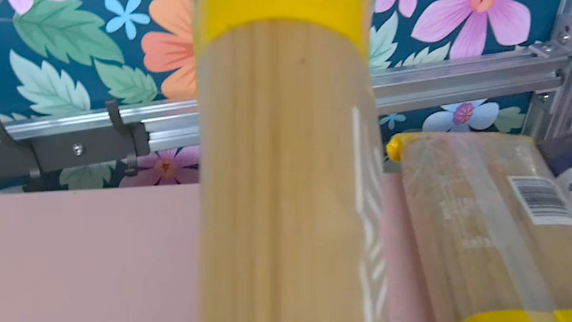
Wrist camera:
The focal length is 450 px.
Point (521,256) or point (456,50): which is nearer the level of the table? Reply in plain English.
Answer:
Of point (521,256) and point (456,50), point (456,50) is lower.
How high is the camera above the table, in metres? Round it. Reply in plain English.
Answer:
The camera is 0.17 m above the table.
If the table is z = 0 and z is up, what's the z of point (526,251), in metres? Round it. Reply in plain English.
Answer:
Point (526,251) is 0.03 m above the table.
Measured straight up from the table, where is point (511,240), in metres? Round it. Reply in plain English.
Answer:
Measured up from the table, point (511,240) is at 0.03 m.
